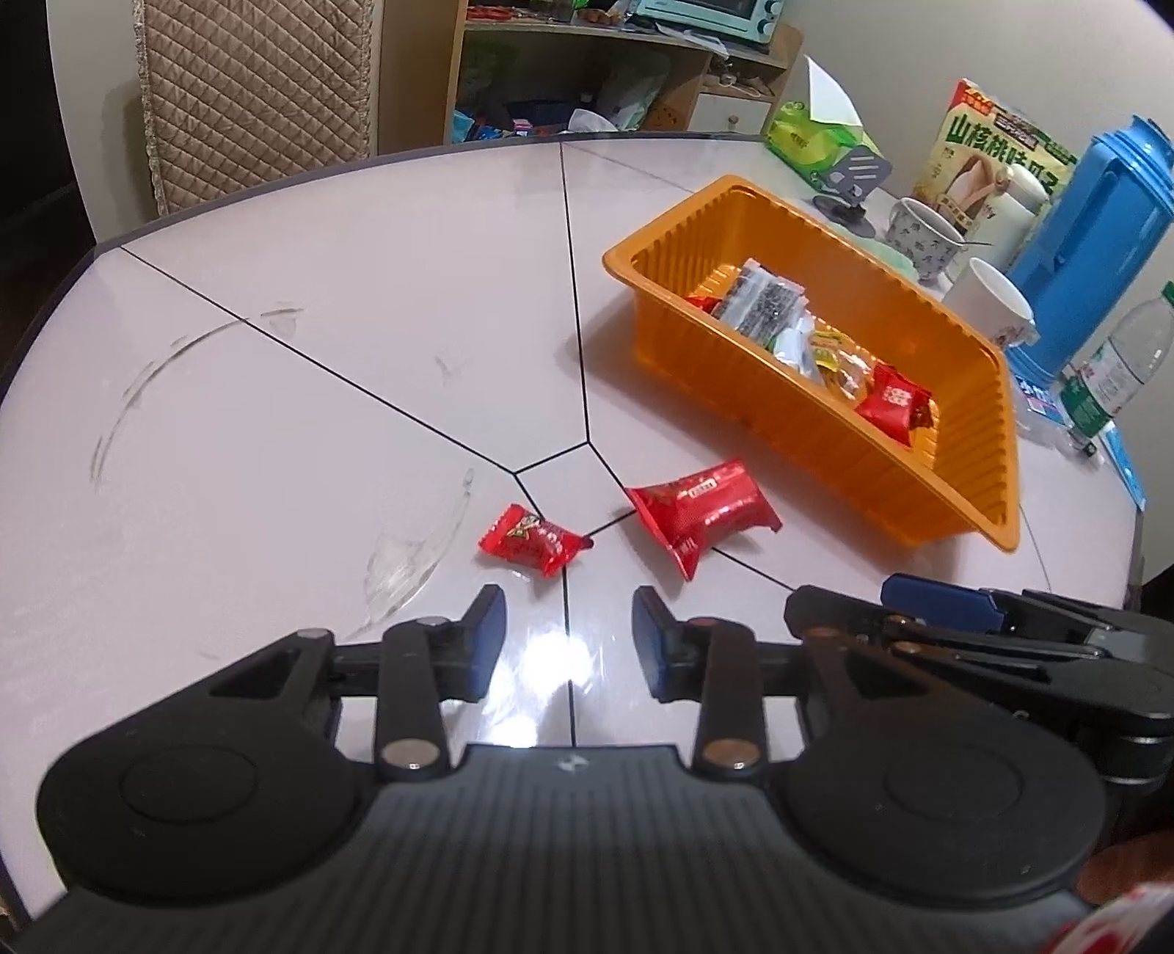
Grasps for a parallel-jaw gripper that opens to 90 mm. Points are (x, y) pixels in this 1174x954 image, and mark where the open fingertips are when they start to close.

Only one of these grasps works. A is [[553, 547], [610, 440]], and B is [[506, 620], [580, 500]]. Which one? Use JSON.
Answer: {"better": "B", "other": "finger_hits_object"}

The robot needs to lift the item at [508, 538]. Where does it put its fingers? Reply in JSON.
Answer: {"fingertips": [[503, 592], [561, 514]]}

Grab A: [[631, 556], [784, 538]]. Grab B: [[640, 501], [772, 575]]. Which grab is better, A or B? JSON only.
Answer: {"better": "A", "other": "slips"}

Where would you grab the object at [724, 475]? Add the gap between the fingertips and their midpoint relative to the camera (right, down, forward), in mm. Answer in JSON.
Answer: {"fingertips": [[671, 476], [728, 564]], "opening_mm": 53, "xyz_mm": [62, 27, 260]}

